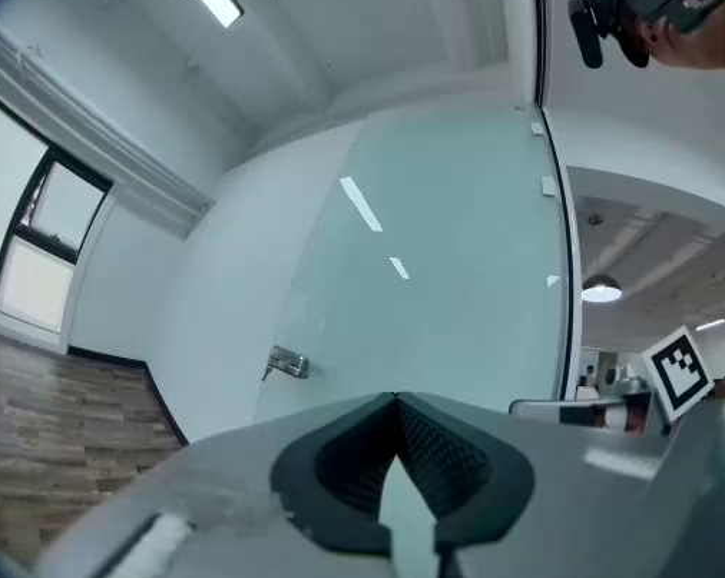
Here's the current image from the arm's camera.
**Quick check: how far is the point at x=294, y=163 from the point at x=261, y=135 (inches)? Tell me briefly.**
Around 67.7 in.

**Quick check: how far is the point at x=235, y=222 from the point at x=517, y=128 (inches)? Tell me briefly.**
Around 70.4 in.

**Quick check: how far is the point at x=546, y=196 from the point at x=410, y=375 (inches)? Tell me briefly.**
Around 27.6 in.

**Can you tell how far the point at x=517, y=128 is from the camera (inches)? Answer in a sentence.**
It's about 24.4 in away.

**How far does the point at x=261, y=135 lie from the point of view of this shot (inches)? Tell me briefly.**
About 93.1 in from the camera.

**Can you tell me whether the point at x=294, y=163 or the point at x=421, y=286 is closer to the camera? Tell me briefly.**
Should be the point at x=421, y=286.

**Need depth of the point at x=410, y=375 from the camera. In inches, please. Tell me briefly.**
Depth: 21.7 in.

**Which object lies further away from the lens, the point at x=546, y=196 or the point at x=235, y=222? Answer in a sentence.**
The farther one is the point at x=235, y=222.

